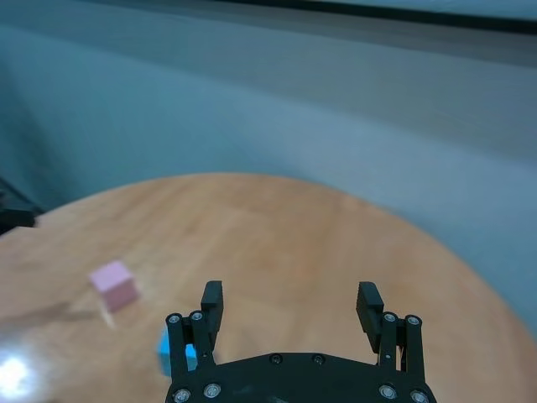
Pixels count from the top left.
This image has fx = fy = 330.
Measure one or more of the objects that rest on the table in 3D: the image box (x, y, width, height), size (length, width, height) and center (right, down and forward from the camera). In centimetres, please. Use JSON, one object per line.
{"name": "pink cube", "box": [90, 261, 48, 50], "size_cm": [3.2, 3.0, 3.1], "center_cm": [-14.8, 8.5, 31.8]}

